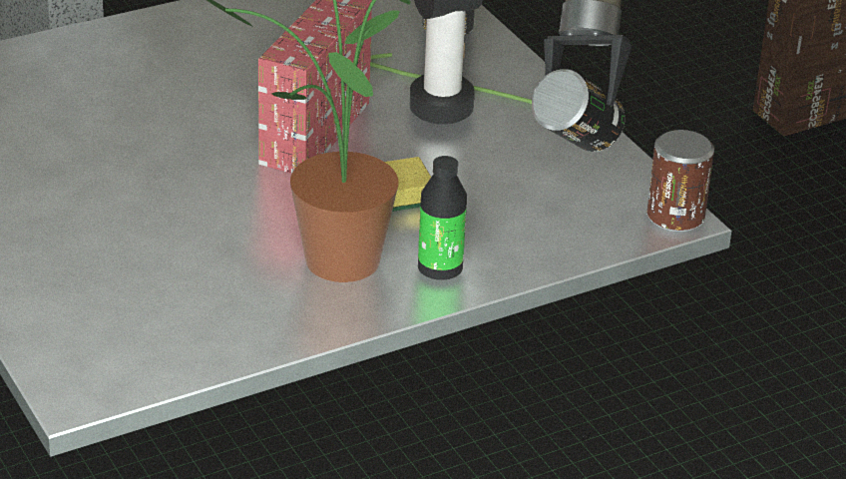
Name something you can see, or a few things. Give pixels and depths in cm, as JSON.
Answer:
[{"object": "can", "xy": [577, 111], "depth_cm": 256.7}]

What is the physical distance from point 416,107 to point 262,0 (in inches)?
15.01

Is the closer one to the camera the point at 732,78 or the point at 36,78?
the point at 36,78

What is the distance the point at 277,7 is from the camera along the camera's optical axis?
10.527 ft

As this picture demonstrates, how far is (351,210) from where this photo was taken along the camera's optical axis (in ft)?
8.502

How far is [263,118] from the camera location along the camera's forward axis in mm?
2827

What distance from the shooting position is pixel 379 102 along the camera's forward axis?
3008 millimetres

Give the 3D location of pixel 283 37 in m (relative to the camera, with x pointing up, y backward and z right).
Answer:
(0.258, -2.824, -0.178)

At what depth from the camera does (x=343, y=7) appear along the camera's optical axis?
113.88 inches

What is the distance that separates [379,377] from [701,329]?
0.629 m

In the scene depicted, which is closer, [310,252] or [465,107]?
[310,252]

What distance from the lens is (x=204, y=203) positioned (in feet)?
9.176

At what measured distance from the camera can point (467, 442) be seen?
387.7 centimetres

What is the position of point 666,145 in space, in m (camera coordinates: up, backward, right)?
(0.117, -2.744, 0.303)

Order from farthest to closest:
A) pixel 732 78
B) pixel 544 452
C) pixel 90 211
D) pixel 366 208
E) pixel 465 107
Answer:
pixel 732 78 > pixel 544 452 > pixel 465 107 > pixel 90 211 > pixel 366 208

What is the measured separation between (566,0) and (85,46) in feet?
2.585

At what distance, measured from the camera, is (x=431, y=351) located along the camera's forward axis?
408.2cm

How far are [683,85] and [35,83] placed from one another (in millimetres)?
2178
